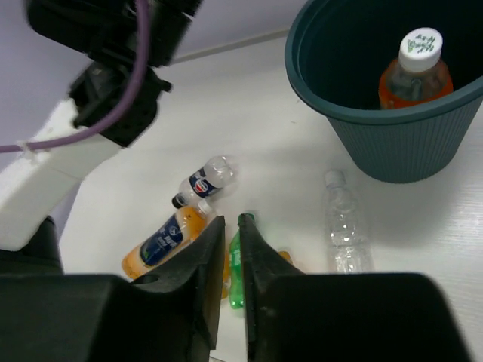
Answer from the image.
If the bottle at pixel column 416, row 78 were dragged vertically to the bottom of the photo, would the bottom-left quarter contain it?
no
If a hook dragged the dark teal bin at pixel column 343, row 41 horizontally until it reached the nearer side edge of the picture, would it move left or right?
right
